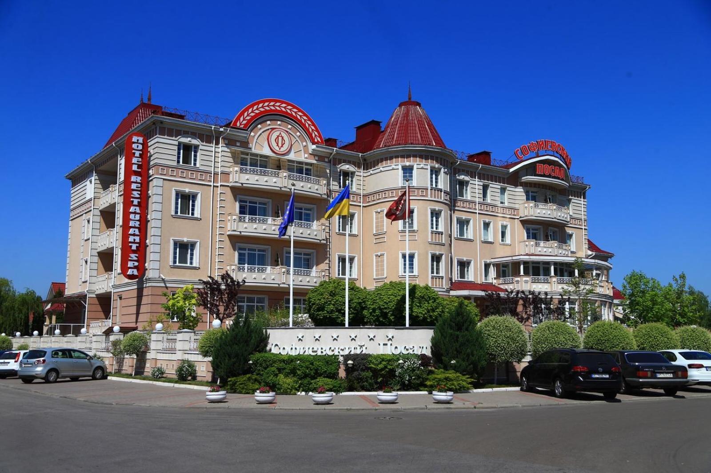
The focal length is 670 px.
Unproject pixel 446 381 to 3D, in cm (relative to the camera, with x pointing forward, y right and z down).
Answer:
(2397, 324, 518)

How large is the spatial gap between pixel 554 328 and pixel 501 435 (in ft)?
51.8

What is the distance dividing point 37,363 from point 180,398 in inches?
441

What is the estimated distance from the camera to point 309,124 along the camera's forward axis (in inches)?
1766

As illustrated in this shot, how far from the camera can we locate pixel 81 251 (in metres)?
48.9

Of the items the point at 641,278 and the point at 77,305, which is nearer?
the point at 77,305

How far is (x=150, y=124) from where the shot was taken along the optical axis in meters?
39.8

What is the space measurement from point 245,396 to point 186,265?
61.3ft

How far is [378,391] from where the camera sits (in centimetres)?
2289

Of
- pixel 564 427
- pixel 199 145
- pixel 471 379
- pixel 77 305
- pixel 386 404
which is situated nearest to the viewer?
pixel 564 427

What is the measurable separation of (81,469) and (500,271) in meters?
42.9

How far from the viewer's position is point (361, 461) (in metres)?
10.5

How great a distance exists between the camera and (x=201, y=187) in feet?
134

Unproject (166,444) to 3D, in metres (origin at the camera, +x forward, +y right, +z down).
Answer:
(11.95, -3.36, 3.71)

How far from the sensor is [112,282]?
1703 inches

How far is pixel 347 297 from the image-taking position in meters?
28.2

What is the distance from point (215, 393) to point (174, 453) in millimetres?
9376

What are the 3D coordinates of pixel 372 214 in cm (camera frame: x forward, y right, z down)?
(4684, 116, -157)

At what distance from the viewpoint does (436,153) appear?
45844 millimetres

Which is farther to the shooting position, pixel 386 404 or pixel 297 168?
pixel 297 168

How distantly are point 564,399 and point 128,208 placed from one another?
26493 mm

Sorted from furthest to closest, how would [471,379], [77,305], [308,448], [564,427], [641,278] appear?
[641,278] → [77,305] → [471,379] → [564,427] → [308,448]
